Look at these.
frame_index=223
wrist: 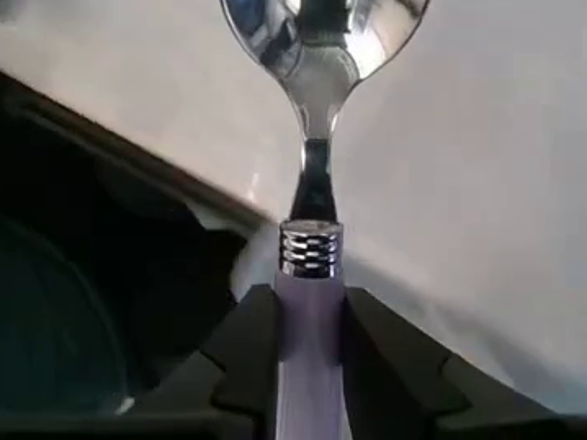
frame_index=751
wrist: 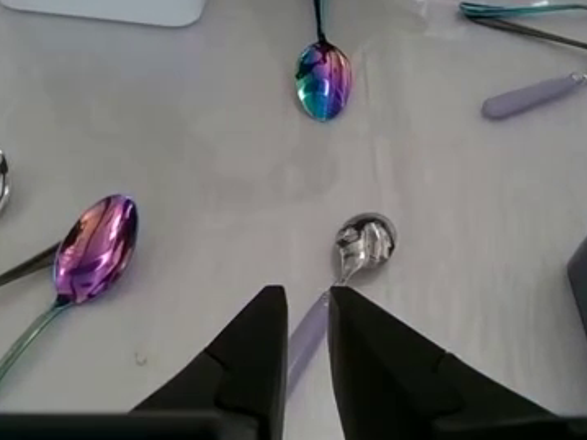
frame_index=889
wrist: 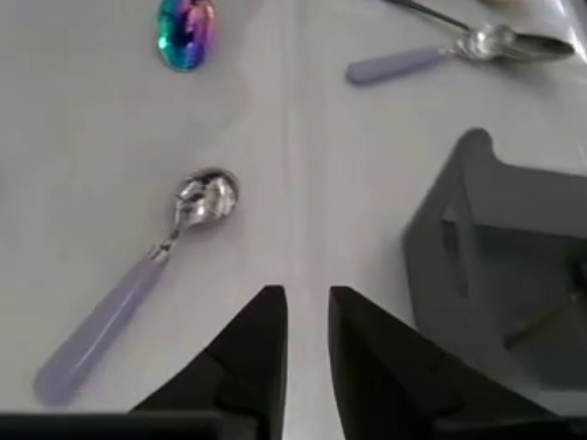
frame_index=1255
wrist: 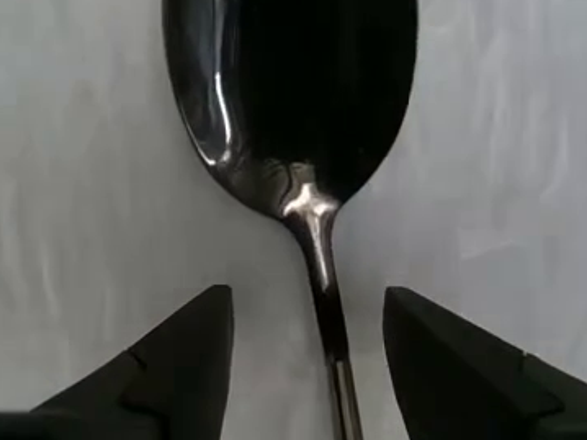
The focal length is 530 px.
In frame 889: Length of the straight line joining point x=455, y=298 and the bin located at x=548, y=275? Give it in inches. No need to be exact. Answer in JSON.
{"estimate_in": 5}
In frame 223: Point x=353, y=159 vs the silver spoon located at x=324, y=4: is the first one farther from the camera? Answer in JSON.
{"estimate": true}
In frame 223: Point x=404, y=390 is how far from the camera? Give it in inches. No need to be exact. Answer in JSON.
{"estimate_in": 3}
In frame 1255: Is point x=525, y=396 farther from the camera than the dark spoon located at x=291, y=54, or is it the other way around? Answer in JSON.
{"estimate": "dark spoon located at x=291, y=54"}
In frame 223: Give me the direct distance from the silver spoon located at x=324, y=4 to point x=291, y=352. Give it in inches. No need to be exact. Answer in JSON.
{"estimate_in": 2}
